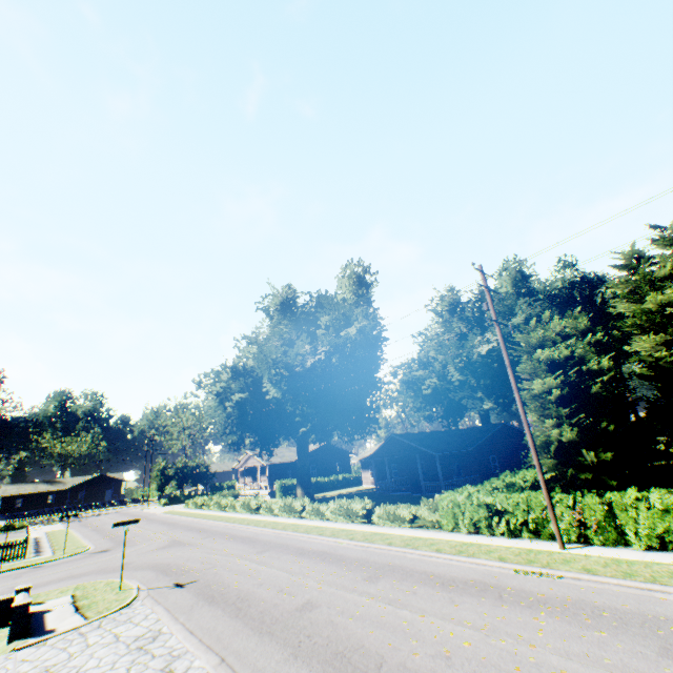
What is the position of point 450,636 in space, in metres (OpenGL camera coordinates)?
(2.58, -6.78, -7.60)

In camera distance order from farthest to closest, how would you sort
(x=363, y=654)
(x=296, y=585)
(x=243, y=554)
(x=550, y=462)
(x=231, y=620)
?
1. (x=550, y=462)
2. (x=243, y=554)
3. (x=296, y=585)
4. (x=231, y=620)
5. (x=363, y=654)

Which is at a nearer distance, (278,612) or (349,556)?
(278,612)

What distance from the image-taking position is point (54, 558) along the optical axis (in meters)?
21.2

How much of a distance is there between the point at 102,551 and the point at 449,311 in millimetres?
44983

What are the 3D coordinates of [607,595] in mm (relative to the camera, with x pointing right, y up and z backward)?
(6997, -6698, -8695)

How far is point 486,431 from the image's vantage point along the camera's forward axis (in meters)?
34.7

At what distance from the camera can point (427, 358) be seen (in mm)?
49281

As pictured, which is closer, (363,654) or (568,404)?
(363,654)

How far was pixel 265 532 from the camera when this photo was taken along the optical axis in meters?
22.4

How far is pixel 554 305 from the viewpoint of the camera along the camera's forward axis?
192 feet

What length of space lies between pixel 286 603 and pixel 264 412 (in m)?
22.3

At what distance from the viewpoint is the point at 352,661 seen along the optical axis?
7082mm

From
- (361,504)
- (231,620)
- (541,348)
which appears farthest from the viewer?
(541,348)

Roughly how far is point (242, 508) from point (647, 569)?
1228 inches

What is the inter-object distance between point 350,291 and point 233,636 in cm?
2720

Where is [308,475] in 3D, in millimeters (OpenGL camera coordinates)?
(-2893, -14466, -34938)

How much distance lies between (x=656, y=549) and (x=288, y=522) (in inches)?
816

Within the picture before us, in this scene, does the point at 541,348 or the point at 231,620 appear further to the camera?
the point at 541,348

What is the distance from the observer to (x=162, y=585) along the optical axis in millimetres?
13703

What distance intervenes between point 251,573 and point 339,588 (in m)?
4.65

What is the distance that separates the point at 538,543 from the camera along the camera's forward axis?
1323 centimetres

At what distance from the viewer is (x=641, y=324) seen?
36.1 metres
